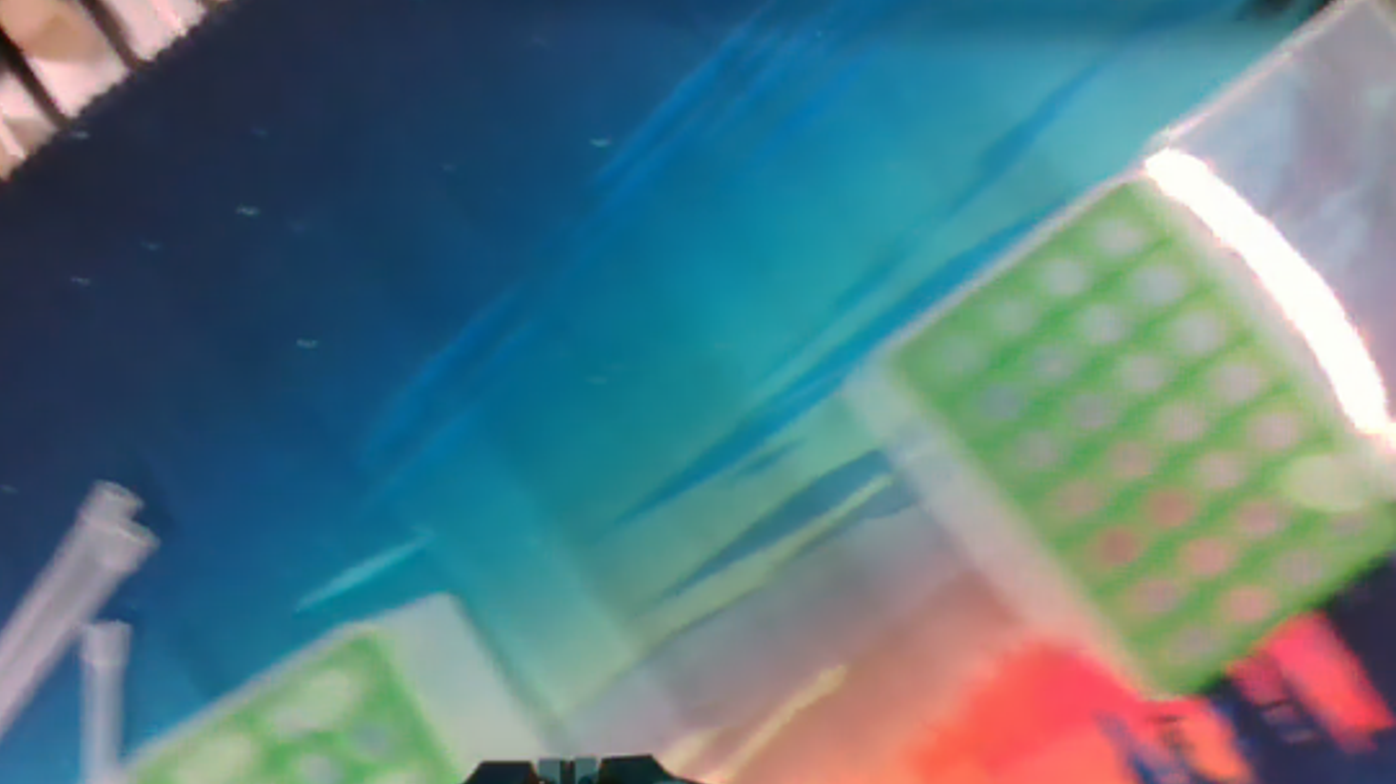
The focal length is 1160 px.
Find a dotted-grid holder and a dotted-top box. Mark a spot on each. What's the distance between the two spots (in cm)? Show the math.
Dotted-grid holder: pixel (316, 754), depth ≈ 47.3 cm
Dotted-top box: pixel (1100, 375), depth ≈ 31.7 cm
Difference across the image ≈ 28.5 cm
Depth difference = 47.3 - 31.7 = 15.6 cm
Total distance = sqrt(difference across the image^2 + depth difference^2) = sqrt(28.5^2 + 15.6^2) = 32.5 cm
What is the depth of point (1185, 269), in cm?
31.4
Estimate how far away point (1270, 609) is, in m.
0.314
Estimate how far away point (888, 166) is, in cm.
45.0
